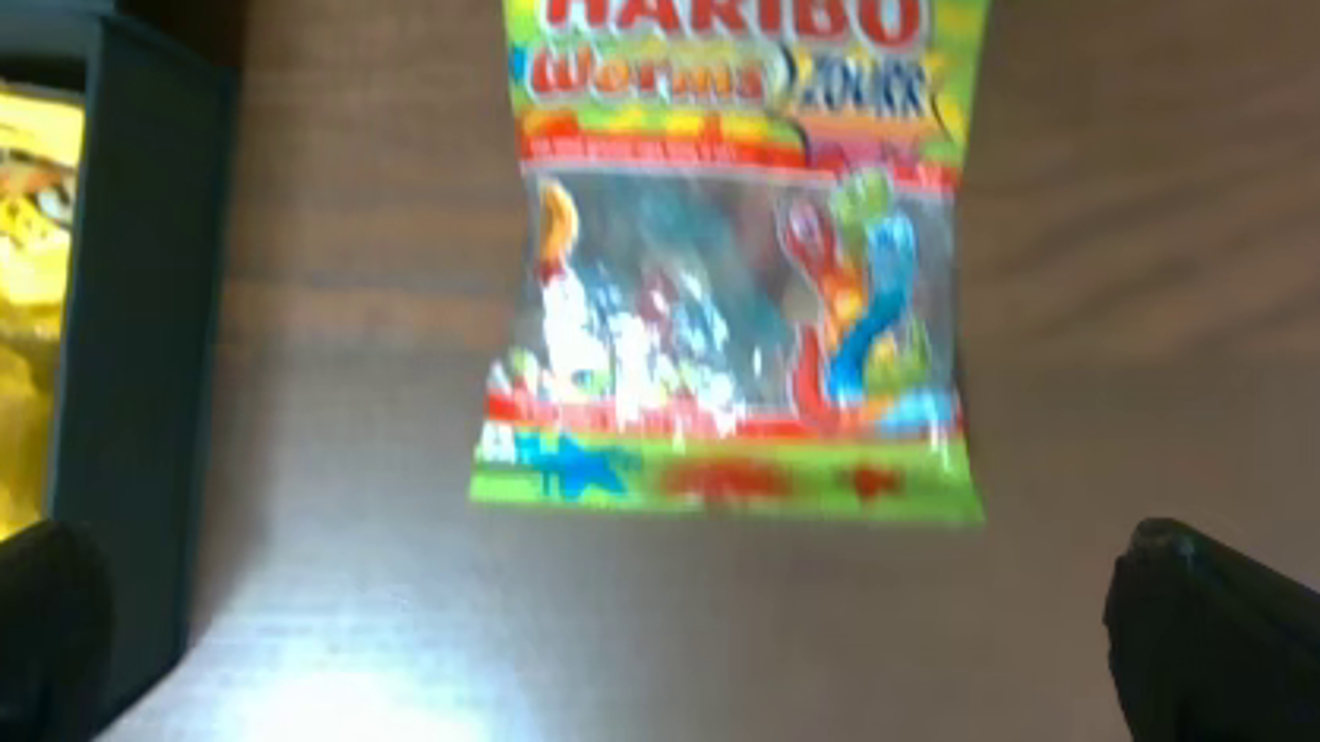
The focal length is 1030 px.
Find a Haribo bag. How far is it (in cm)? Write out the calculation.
Position in the image: (746, 4)
Opposite edges: (525, 178), (951, 196)
Size in pixels = √((951 − 525)² + (196 − 178)²) = 426 px
Physical size ≈ 12.2 cm
Distance = focal length × physical size ÷ size in pixels = 1030 × 12.2 ÷ 426 = 29.5 cm
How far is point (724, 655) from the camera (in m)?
0.305
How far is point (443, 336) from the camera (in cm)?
31.3
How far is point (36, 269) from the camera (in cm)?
28.0
